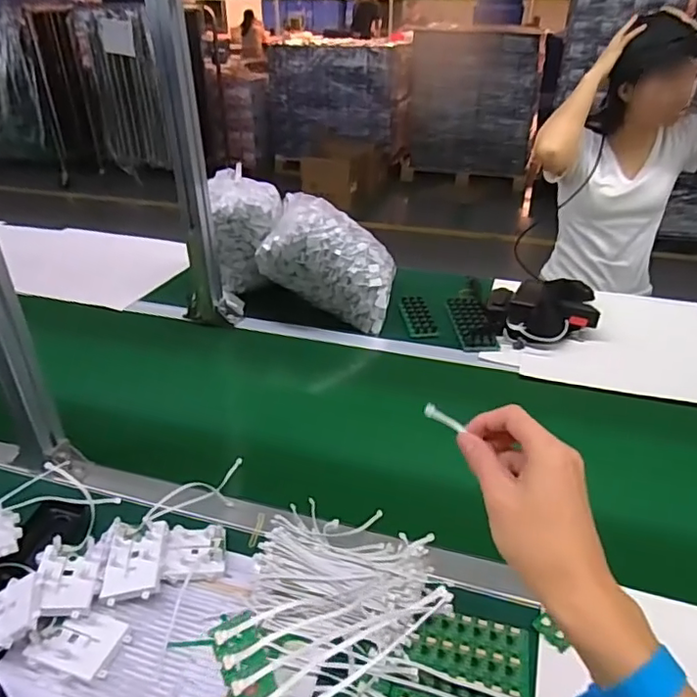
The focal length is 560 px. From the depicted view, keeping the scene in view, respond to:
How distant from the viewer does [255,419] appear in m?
1.20

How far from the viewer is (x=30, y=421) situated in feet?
2.25

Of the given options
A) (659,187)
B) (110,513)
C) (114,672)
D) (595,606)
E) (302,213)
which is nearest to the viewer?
(595,606)

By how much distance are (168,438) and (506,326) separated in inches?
27.84

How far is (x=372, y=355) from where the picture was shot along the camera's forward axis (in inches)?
47.65

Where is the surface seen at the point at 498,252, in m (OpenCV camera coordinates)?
(0.617, -0.396, 2.318)

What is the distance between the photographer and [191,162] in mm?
930

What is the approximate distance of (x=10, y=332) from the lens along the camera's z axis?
639 mm

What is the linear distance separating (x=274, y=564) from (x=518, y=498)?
0.32 metres

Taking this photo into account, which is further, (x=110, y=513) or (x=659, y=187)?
(x=659, y=187)

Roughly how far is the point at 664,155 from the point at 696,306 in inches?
16.06

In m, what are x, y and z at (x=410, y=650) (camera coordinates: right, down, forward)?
(0.060, 0.292, 0.545)

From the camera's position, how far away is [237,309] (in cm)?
109.6

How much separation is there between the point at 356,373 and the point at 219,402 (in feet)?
0.97

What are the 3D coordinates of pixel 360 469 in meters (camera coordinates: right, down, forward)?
(0.026, 0.260, 1.212)

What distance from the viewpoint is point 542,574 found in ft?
1.12

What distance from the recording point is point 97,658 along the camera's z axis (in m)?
0.54

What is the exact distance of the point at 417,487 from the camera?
1.18 meters

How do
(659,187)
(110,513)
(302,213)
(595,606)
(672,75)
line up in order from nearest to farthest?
(595,606)
(110,513)
(302,213)
(672,75)
(659,187)

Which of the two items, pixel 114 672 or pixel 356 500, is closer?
pixel 114 672

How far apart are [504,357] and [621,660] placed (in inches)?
27.21

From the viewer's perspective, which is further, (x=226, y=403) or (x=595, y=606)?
(x=226, y=403)

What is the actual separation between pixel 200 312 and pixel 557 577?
871mm
